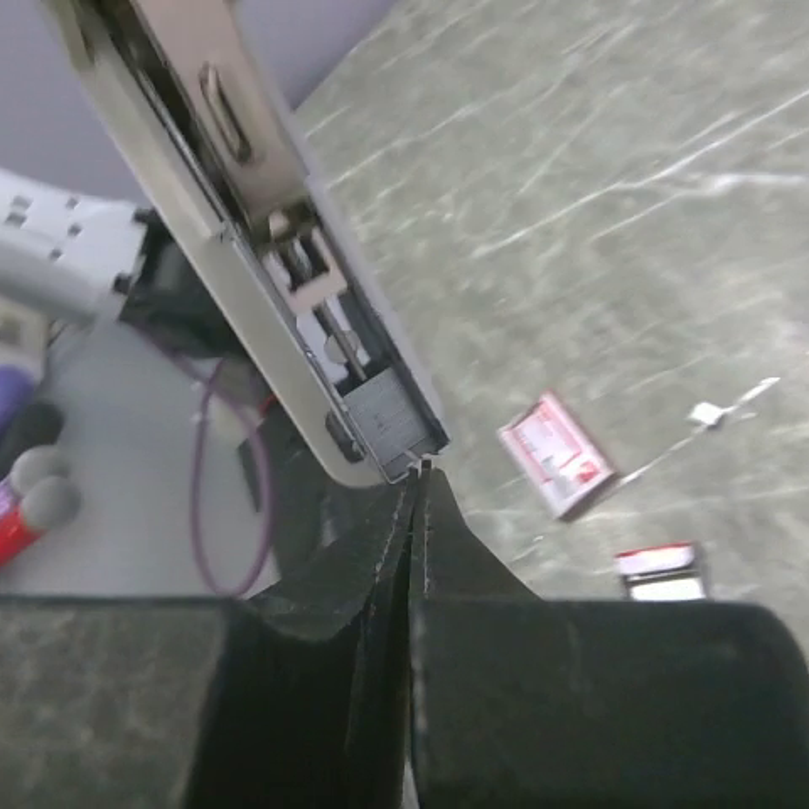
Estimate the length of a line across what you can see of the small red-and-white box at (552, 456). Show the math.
Physical size: about 4.0 cm
Opposite edges: (527, 477), (582, 433)
Size in pixels = sqrt((582 - 527)^2 + (477 - 433)^2) = 70 px
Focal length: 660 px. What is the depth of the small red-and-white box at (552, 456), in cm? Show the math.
Depth = focal length * physical size / size in pixels = 660 * 4.0 / 70 = 37.7 cm
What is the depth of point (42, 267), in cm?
38.8
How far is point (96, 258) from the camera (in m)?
0.397
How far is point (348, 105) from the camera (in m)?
0.608
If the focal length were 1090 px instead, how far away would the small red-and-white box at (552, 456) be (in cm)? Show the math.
Depth = focal length * physical size / size in pixels = 1090 * 4.0 / 70 = 62.3 cm
